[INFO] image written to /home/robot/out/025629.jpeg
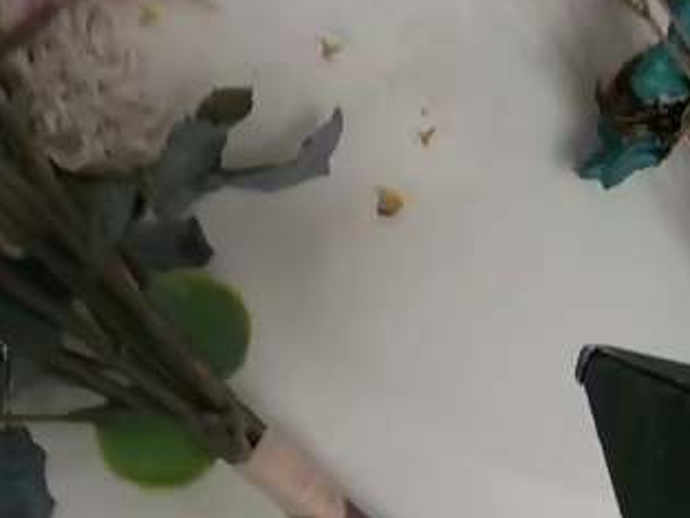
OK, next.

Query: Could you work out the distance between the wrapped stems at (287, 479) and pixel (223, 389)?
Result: about 0.03 m
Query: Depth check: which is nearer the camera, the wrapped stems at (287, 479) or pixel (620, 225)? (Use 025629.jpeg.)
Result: the wrapped stems at (287, 479)
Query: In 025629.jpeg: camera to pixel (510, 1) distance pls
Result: about 0.23 m
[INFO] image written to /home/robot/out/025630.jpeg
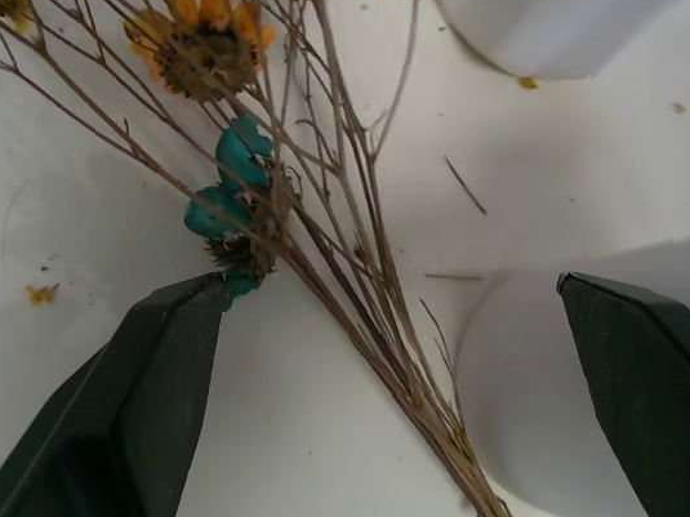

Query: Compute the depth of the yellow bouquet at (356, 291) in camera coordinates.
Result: about 0.15 m
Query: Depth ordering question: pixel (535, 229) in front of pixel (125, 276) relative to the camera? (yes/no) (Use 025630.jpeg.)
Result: no
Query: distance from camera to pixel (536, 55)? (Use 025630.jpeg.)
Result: about 0.17 m
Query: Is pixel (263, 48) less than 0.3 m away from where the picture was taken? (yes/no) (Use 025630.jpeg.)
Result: yes
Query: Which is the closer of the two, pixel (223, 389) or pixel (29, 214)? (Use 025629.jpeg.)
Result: pixel (29, 214)
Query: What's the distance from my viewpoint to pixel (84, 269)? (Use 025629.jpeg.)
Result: about 0.16 m
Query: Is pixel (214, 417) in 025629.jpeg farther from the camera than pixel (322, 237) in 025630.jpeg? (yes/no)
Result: yes
